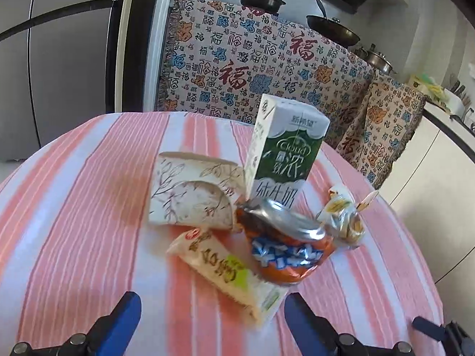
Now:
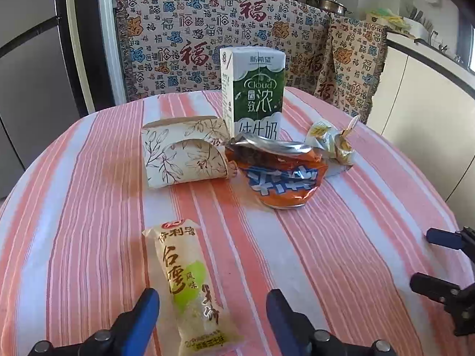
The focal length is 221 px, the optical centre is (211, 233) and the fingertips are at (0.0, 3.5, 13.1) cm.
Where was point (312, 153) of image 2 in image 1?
[324, 240]
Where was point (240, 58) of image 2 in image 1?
[282, 114]
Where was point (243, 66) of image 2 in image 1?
[282, 124]
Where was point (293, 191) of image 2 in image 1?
[292, 267]
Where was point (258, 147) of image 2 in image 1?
[271, 222]
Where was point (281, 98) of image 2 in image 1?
[310, 166]
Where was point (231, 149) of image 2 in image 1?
[243, 212]
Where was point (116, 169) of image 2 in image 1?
[121, 187]
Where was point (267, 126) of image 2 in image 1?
[287, 191]
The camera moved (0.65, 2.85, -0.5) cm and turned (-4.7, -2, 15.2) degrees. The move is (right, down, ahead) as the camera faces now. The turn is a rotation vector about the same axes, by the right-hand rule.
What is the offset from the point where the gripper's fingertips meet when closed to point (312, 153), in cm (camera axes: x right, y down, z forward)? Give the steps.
Match in image 1: (324, 240)
Lens distortion: too large to triangulate
Estimated depth ≈ 14.8 cm
Right of the camera ≈ 7.7 cm
Down from the camera ≈ -6.1 cm
From the fingertips = (right, down, depth) − fingertips = (7.7, -6.1, 14.8) − (0.0, 3.5, 13.1) = (7.7, -9.6, 1.7) cm
If I closed now, would that point be between the fingertips? no
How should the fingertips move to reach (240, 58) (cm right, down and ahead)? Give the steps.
Match in image 1: (282, 114)
Lens distortion: too large to triangulate
Estimated depth ≈ 12.3 cm
Right of the camera ≈ 2.1 cm
Down from the camera ≈ -12.8 cm
From the fingertips = (right, down, depth) − fingertips = (2.1, -12.8, 12.3) − (0.0, 3.5, 13.1) = (2.1, -16.3, -0.8) cm
If I closed now, would that point be between the fingertips? no
